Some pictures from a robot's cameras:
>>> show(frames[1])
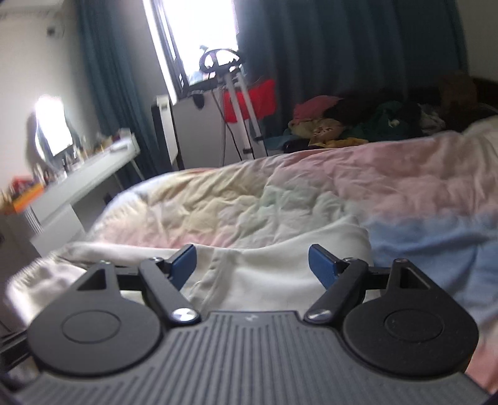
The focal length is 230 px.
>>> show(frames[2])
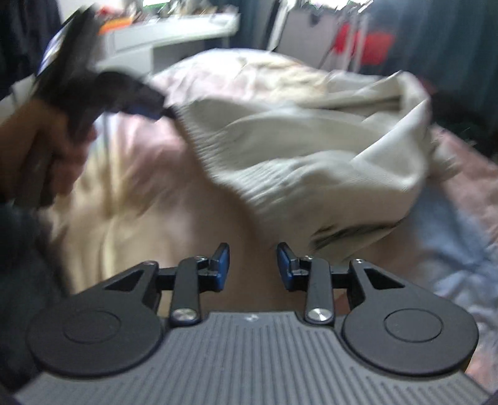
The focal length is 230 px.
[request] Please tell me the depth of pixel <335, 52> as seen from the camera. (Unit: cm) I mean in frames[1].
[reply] 110.8 centimetres
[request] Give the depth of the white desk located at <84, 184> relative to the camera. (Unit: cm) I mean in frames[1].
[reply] 114.5 centimetres
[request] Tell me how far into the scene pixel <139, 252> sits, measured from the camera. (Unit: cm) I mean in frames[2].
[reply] 22.5 centimetres
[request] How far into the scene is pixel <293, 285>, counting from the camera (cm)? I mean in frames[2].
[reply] 9.3 centimetres
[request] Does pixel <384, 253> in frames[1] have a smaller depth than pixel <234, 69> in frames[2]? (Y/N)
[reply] Y
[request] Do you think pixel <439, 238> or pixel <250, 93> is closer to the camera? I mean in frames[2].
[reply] pixel <439, 238>
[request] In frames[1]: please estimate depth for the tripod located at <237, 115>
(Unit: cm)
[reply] 102.3 centimetres
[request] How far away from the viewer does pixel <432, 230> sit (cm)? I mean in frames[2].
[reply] 23.9 centimetres
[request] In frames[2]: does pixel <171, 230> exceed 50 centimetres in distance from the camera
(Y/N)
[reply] N
